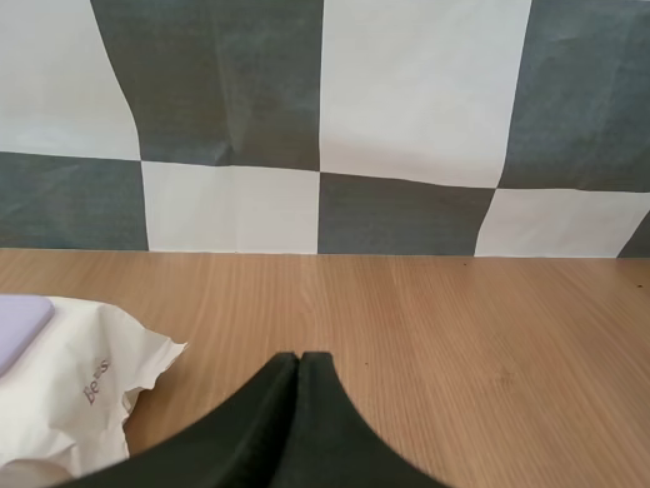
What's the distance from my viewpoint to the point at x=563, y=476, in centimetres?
Roughly 26.7 cm
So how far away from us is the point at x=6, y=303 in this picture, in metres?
Roughly 0.271 m
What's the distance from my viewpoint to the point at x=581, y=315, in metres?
Roughly 0.404 m
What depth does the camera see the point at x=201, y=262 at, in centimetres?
Roughly 45.4 cm
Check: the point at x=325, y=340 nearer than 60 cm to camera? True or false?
True
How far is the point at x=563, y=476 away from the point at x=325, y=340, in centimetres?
Roughly 17.6 cm
